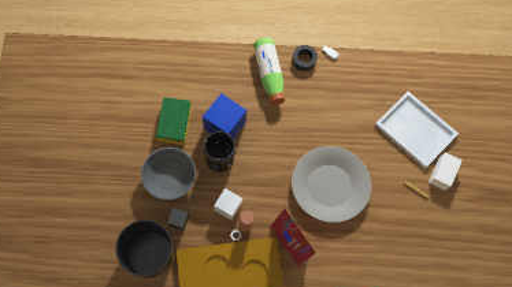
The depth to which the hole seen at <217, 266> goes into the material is 0.2 inches.
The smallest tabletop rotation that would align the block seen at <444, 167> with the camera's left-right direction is 63°.
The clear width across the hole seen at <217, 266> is 1.8 inches.
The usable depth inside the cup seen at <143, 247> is 3.1 inches.
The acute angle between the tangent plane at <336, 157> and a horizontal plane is 27°.
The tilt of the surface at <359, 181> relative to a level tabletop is 27°.
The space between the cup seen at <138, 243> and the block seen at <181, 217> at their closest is 0.6 inches.
